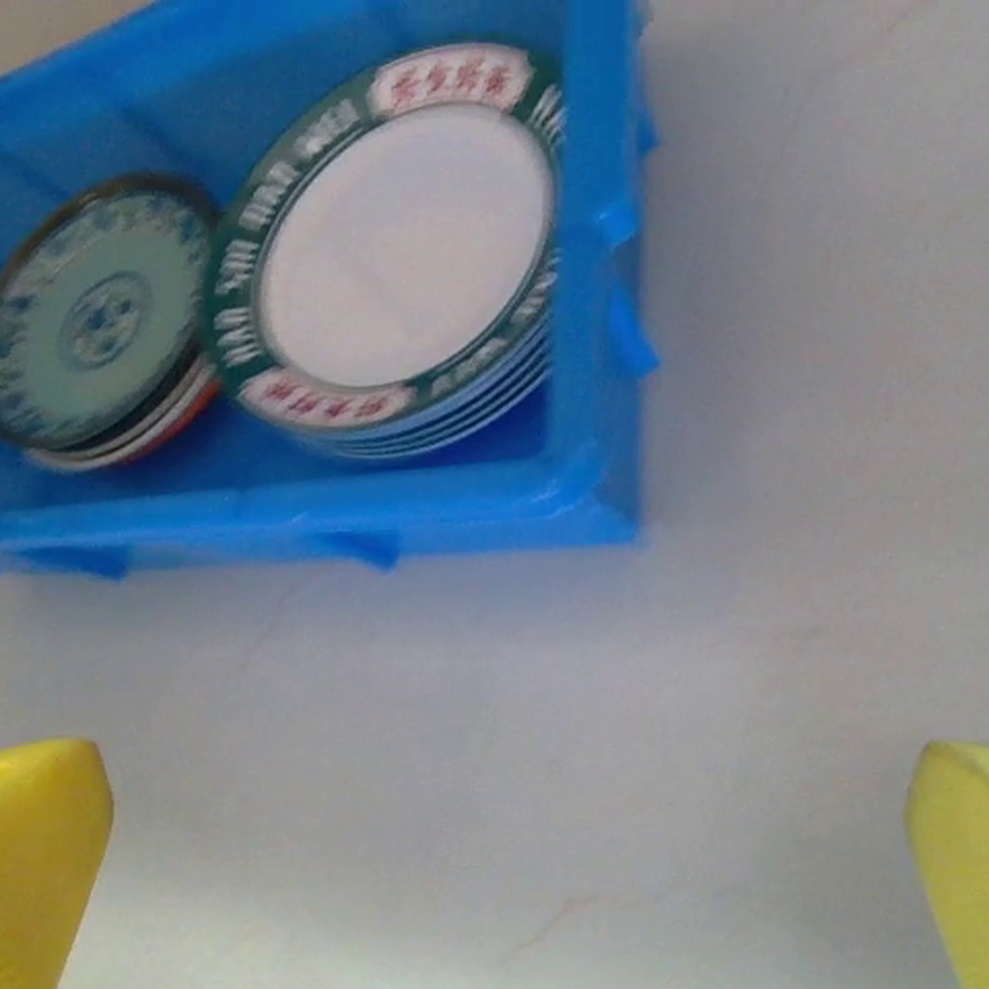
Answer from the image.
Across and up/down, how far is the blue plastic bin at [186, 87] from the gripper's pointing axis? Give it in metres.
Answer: left: 0.150 m and up: 0.073 m
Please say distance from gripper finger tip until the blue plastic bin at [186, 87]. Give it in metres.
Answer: 0.388 m
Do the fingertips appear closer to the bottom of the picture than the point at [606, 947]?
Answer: no
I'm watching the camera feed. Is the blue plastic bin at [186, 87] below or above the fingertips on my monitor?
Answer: above
